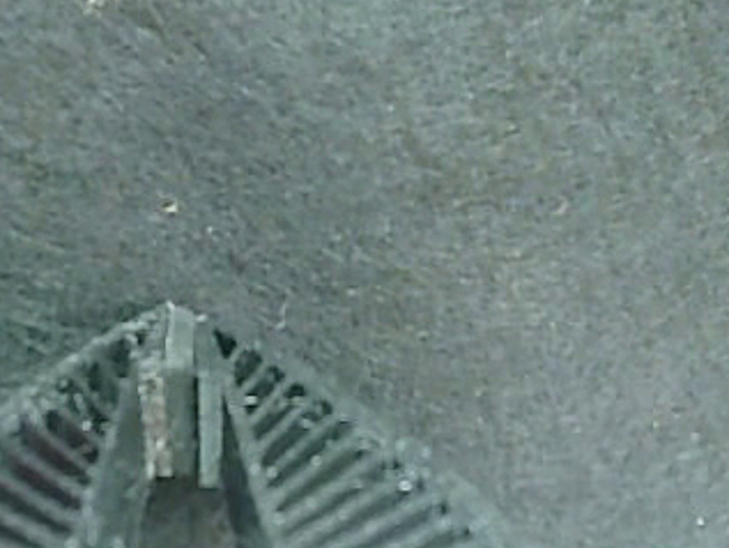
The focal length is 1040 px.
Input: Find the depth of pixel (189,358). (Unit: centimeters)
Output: approximately 11.7 centimeters
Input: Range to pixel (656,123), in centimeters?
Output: approximately 13.8 centimeters
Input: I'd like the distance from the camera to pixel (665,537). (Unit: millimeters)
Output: approximately 149 millimeters
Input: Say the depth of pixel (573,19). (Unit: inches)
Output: approximately 5.2 inches
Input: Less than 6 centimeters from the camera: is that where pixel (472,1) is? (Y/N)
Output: N
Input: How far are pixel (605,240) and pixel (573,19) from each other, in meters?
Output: approximately 0.029 meters
